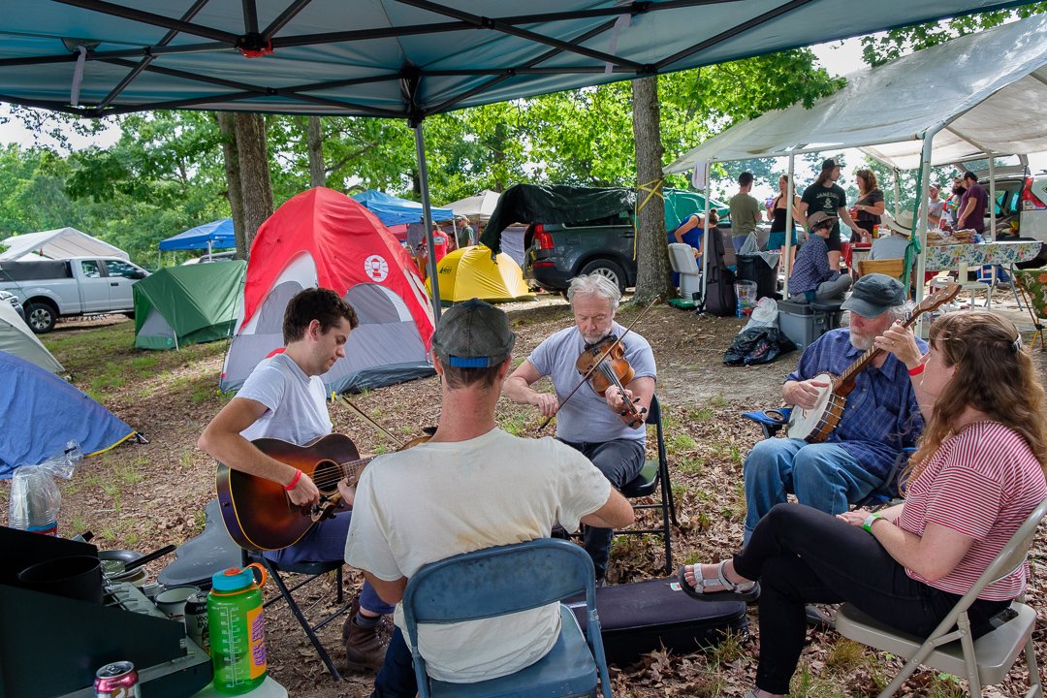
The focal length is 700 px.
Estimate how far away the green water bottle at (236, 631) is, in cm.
172.1
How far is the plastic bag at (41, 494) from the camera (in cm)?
270.1
